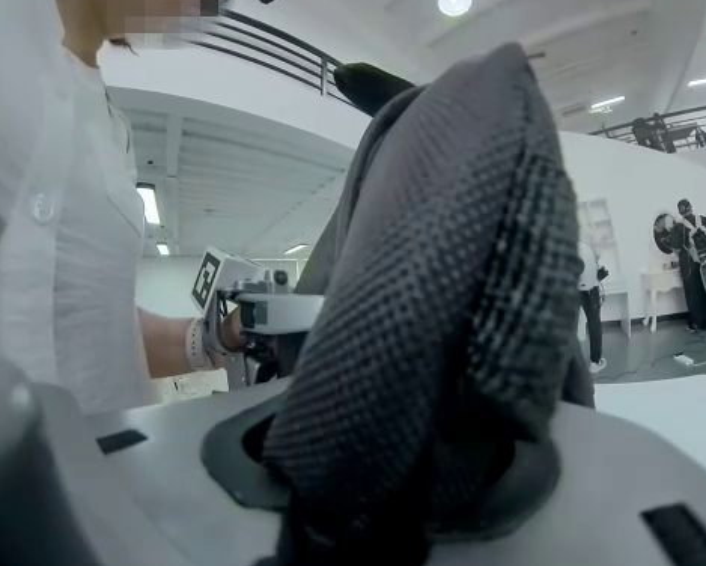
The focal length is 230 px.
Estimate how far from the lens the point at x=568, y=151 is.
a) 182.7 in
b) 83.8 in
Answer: b
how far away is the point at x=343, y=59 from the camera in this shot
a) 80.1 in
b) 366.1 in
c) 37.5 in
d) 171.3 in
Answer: a
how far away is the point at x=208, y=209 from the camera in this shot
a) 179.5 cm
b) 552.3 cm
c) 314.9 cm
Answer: c
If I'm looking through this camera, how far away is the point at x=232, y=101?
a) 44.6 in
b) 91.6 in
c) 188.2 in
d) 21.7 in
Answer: a
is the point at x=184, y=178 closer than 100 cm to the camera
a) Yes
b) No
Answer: b
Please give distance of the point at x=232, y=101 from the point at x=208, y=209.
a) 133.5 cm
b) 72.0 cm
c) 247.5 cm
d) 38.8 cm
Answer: c
